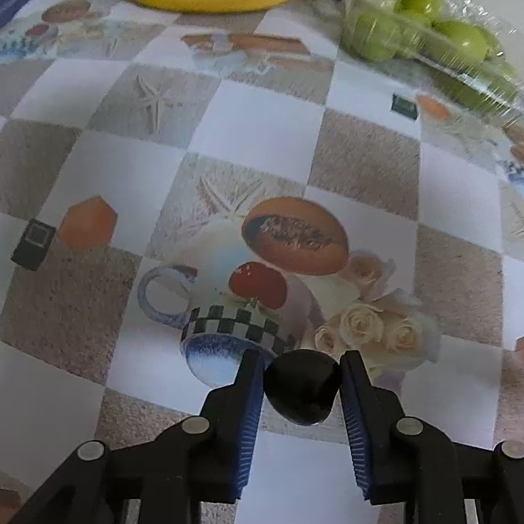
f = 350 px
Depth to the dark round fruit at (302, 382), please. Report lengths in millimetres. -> About 110 millimetres.
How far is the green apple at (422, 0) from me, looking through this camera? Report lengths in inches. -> About 9.3 inches.
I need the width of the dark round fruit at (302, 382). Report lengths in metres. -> About 0.025 metres.
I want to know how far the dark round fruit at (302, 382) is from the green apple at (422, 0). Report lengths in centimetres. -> About 32.8 centimetres.
